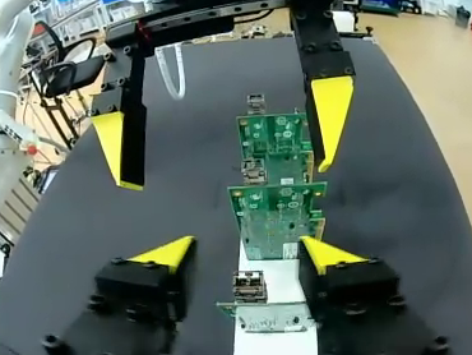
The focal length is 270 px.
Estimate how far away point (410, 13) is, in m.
3.16
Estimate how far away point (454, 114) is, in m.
1.52
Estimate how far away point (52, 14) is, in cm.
242.8
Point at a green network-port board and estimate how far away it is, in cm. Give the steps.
Location: (276, 215)
Opposite edges: (239, 224), (324, 219)
Size in pixels = √((324 − 239)² + (224 − 219)²) = 85 px
Real size ≈ 6.6 cm
Depth = focal length × real size ÷ size in pixels = 270 × 6.6 ÷ 85 = 21.0 cm
